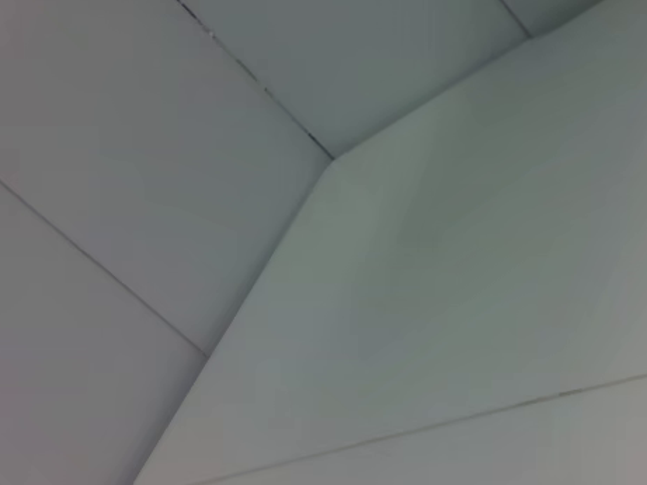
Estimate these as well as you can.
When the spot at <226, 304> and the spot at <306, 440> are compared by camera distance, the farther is the spot at <226, 304>.
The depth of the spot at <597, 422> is 0.463m.
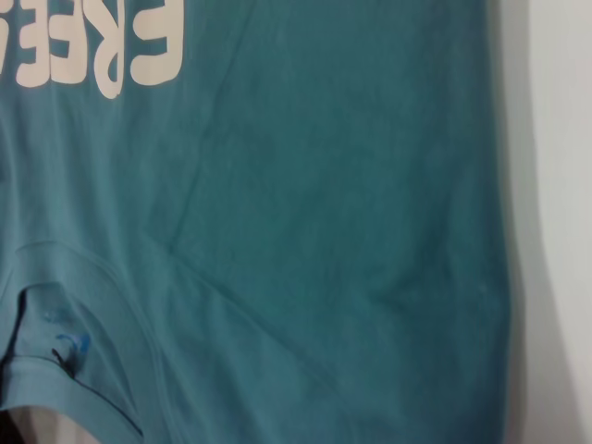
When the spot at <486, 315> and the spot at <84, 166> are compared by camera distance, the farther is the spot at <84, 166>.
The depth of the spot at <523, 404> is 0.173m.
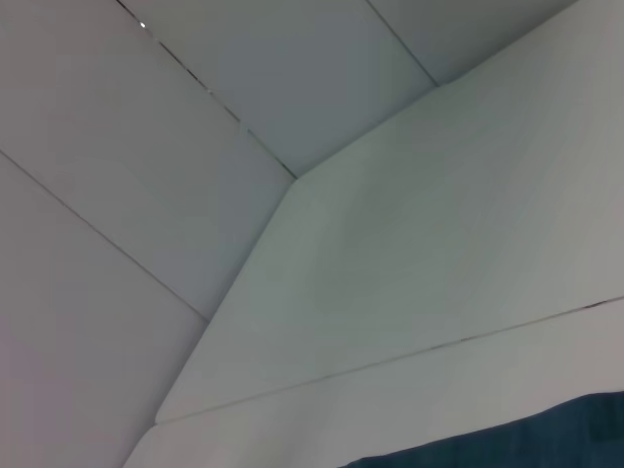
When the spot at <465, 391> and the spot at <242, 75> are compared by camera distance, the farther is the spot at <242, 75>.
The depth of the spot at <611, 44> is 0.686m.
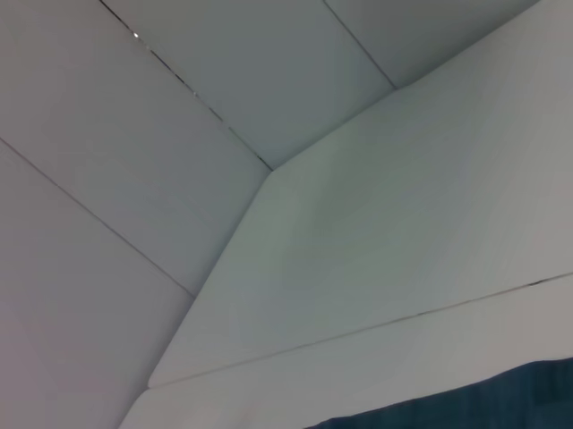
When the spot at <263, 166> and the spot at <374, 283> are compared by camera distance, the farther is the spot at <263, 166>.
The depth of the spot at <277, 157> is 1.242m.
